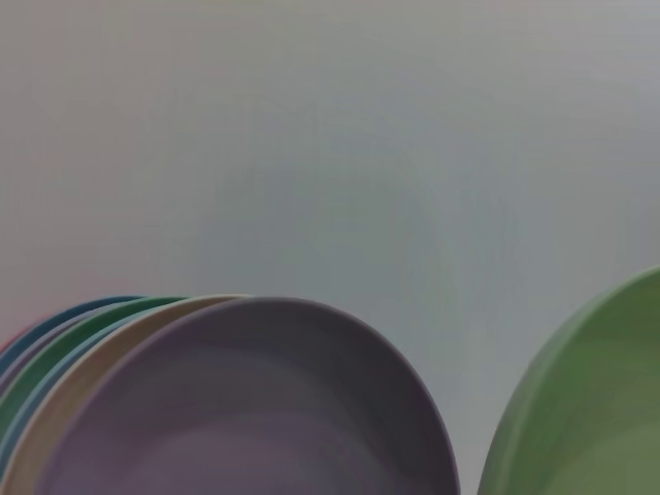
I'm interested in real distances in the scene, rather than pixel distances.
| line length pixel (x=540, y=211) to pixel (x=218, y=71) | 0.289 meters. |
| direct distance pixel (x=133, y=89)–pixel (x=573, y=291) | 0.388 meters. |
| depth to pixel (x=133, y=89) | 0.439 meters. |
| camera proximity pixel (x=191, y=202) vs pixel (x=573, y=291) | Pixel (x=191, y=202). |
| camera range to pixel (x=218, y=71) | 0.458 meters. |
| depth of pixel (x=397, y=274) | 0.492 meters. |
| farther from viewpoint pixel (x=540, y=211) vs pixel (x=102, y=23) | Pixel (x=540, y=211). |
